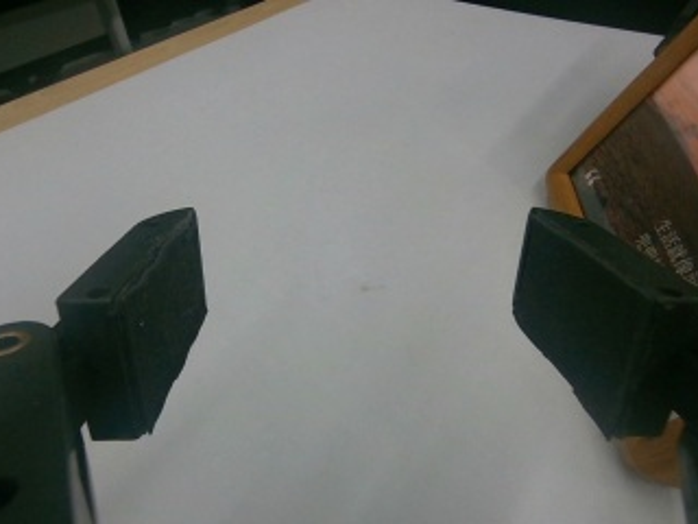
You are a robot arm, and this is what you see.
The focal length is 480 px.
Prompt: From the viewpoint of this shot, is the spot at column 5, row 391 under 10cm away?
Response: yes

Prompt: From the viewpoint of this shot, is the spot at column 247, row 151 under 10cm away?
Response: no

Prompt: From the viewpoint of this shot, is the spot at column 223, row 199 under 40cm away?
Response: yes

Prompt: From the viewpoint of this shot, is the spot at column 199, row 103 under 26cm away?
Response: no

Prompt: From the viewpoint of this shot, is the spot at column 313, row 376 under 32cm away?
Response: yes

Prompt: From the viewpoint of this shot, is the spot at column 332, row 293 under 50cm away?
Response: yes

